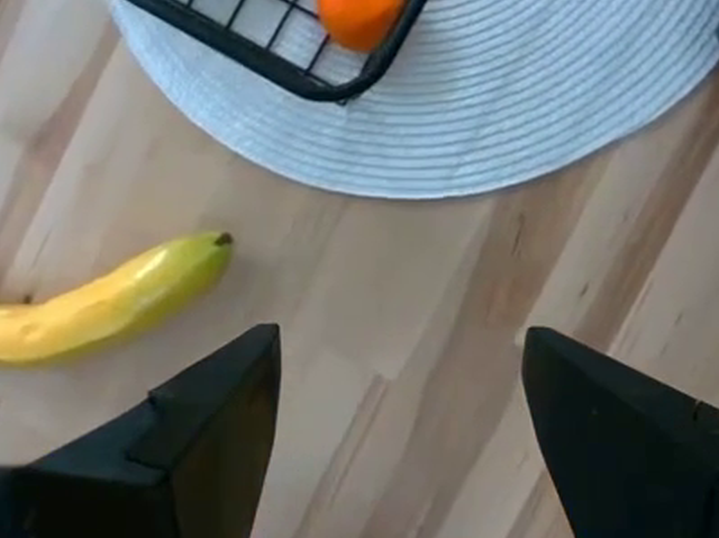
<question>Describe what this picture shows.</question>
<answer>Two dark gripper fingers hover over a wooden surface with a banana on the left and, at the top, a black wire basket holding something orange on a pale placemat.</answer>
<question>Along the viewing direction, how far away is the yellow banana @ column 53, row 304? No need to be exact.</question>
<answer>It's roughly 298 millimetres from the lens.</answer>
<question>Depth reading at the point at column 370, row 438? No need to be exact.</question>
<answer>It's 313 millimetres away.</answer>
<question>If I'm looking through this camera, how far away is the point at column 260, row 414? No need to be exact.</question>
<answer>I'd estimate 90 millimetres.</answer>
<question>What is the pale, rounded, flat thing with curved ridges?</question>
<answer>A woven placemat</answer>
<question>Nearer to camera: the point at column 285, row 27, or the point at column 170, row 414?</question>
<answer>It looks like the point at column 170, row 414 is nearer.</answer>
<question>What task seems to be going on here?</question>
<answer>The gripper seems to be getting ready to pick up the banana, perhaps to put it in the wire basket.</answer>
